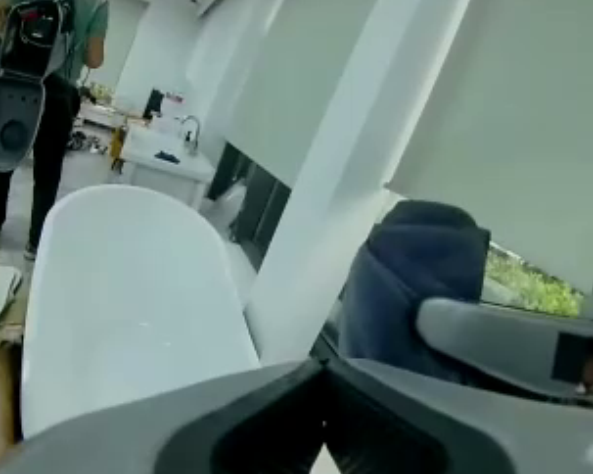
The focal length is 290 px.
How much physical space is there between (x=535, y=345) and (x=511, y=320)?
1.4cm

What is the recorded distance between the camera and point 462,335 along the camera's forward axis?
0.11m

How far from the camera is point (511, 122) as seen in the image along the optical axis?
0.58 m

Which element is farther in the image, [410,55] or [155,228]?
[155,228]

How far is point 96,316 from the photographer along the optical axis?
1.16 meters

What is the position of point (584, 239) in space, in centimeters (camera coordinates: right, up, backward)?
(57.3, -1.3, -43.8)

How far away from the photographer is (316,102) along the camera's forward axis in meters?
1.26

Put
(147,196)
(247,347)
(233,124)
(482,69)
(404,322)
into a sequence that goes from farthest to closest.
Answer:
(233,124)
(147,196)
(247,347)
(482,69)
(404,322)

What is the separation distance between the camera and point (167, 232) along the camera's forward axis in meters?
1.34

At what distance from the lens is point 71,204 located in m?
1.01

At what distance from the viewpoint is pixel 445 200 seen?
70.2 centimetres

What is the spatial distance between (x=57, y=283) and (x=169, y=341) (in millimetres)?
550

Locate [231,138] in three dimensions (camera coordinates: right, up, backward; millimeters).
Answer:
(-479, 718, -2081)

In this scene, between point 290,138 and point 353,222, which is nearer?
point 353,222

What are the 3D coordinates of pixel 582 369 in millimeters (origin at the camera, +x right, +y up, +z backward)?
(104, -51, -77)

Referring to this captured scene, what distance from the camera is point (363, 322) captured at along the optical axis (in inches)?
5.59

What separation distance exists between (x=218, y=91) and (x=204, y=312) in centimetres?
178.4

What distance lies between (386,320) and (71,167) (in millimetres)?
4169

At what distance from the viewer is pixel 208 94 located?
2330mm

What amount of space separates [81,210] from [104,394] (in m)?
0.70

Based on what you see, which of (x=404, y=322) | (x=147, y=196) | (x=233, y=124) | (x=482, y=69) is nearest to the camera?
(x=404, y=322)

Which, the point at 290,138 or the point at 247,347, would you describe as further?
the point at 290,138

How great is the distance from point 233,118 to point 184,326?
5.190 feet
